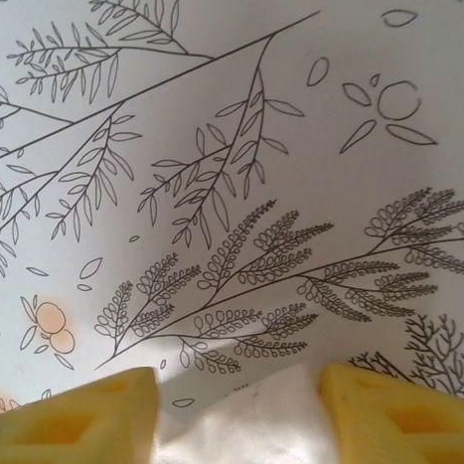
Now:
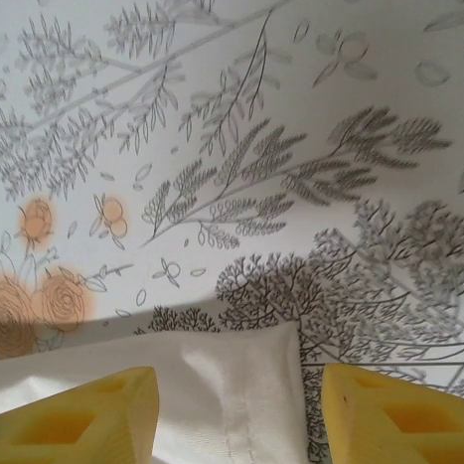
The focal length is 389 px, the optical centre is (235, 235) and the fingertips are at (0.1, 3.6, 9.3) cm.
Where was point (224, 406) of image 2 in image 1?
out of view
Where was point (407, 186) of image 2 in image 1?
out of view
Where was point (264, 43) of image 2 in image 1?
[261, 87]
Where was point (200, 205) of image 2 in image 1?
[179, 314]
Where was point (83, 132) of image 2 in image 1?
out of view
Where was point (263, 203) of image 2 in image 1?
[273, 315]
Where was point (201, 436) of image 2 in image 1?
out of view
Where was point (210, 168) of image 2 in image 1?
[190, 265]
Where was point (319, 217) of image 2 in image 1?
[355, 336]
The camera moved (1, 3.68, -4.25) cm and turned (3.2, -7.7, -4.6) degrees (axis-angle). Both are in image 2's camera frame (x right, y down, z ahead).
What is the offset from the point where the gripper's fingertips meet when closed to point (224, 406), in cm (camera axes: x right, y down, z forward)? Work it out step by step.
Same point in image 1: out of view, so can't triangulate
Depth by eye: about 13.2 cm
Right of the camera = (x - centre x) * depth / focal length = (224 - 235) * 13.2 / 389 = -0.4 cm
Down from the camera = (y - centre y) * depth / focal length = (406 - 235) * 13.2 / 389 = 5.8 cm
From the fingertips = (right, down, depth) - fingertips = (-0.4, 5.8, 13.2) - (0.1, 3.6, 9.3) = (-0.5, 2.2, 3.9) cm
Would closing now pinch that exact spot? no
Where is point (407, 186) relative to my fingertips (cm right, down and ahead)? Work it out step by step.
Same point in image 1: out of view, so can't triangulate
Depth by eye: about 11.5 cm
Right of the camera = (x - centre x) * depth / focal length = (407 - 235) * 11.5 / 389 = 5.1 cm
Down from the camera = (y - centre y) * depth / focal length = (186 - 235) * 11.5 / 389 = -1.4 cm
From the fingertips = (right, down, depth) - fingertips = (5.1, -1.4, 11.5) - (0.1, 3.6, 9.3) = (5.0, -5.0, 2.2) cm
Would closing now pinch that exact spot? no
